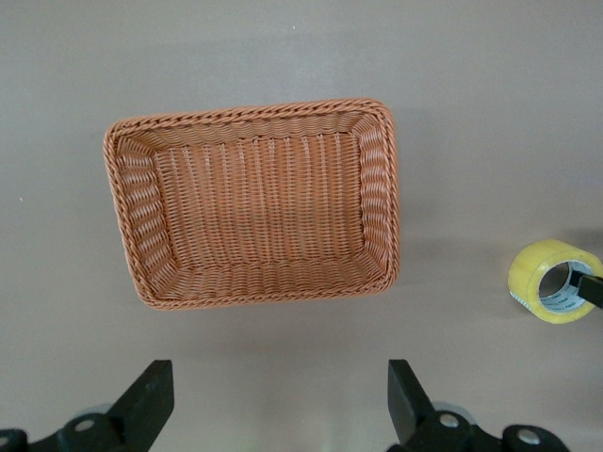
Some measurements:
Operator: What distance separates the spot at (504, 31) from the camera in cm?
Robot: 45.6 centimeters
Operator: please estimate depth for the spot at (289, 225)
Report lengths in cm.
Robot: 50.8 centimeters
Operator: Find the depth of the spot at (557, 71). Report lengths in cm.
Robot: 46.8 centimeters
Operator: Estimate the distance from the camera to the spot at (406, 307). Report lengths in cm.
Robot: 55.0 centimeters
Operator: How far is the spot at (557, 71) to the spot at (91, 316) in cm?
Robot: 73.5 centimeters
Operator: What's the 3D distance the spot at (310, 25) to the spot at (406, 307) in cm?
Robot: 41.1 centimeters
Operator: Distance from the spot at (504, 31) to the spot at (161, 415) in cm?
Robot: 54.6 centimeters
Operator: Which sits in front relative to the camera, the spot at (161, 415) or the spot at (91, 316)?
Robot: The spot at (161, 415)
